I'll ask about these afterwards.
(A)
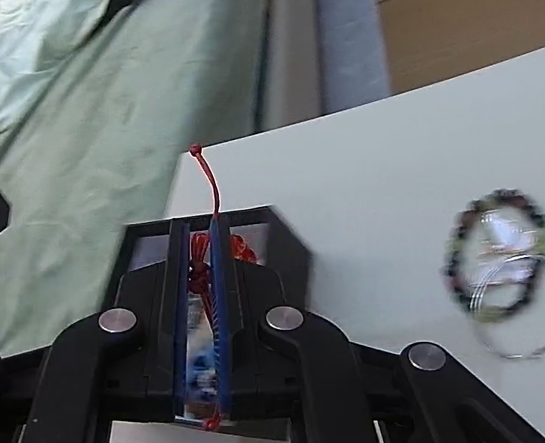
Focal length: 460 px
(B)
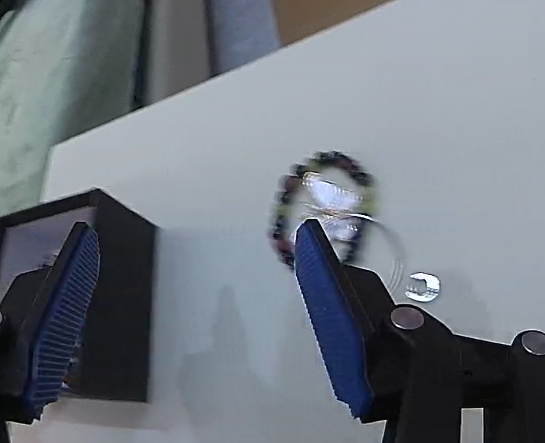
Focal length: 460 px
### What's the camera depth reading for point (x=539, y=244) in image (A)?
214 millimeters.

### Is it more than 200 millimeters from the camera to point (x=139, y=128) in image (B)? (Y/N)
Y.

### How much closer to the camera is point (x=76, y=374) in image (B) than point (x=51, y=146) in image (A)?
326 millimeters.

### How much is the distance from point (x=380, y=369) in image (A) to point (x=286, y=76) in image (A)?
660 millimeters.

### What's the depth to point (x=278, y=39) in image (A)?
728 millimeters.

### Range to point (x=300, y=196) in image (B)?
258 millimeters.

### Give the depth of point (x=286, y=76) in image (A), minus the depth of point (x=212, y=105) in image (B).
374 millimeters.

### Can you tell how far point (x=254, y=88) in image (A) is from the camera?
584 millimeters.

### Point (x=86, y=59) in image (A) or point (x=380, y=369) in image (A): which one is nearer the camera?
Point (x=380, y=369) in image (A).

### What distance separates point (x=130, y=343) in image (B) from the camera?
246 millimeters.

